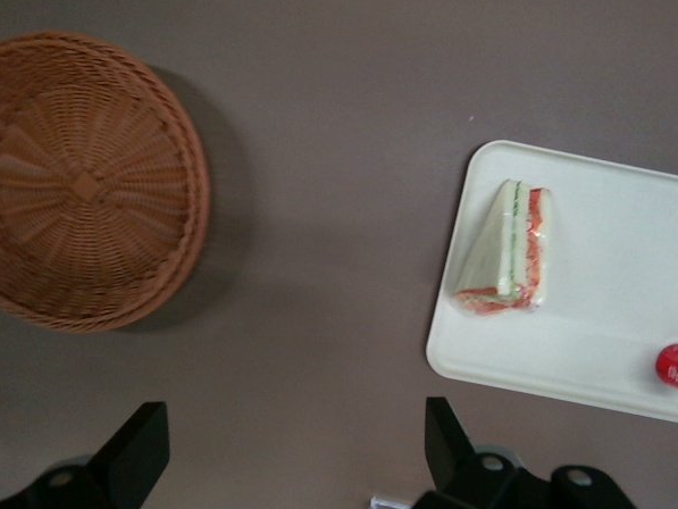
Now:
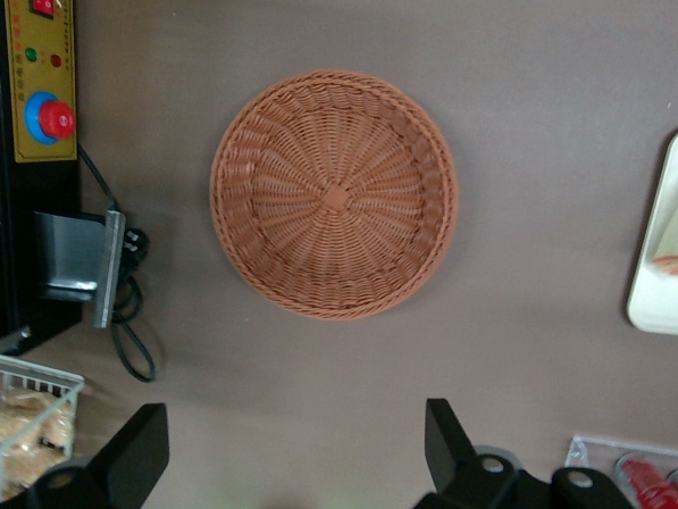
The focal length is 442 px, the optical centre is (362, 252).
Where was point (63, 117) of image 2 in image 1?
out of view
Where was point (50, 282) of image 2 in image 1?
out of view
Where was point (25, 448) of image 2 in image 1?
out of view
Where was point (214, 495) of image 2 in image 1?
out of view
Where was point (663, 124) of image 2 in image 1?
[466, 139]
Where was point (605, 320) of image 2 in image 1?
[406, 362]
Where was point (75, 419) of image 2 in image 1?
out of view
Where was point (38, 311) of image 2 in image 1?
out of view
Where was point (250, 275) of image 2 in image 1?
out of view
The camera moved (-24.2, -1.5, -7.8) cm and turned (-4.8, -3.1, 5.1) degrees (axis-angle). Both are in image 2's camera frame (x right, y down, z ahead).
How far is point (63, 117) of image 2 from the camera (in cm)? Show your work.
Match in image 1: out of view, so can't triangulate
Depth ≈ 50.9 cm
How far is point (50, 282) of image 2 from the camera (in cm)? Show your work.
Match in image 1: out of view, so can't triangulate
Depth ≈ 56.4 cm
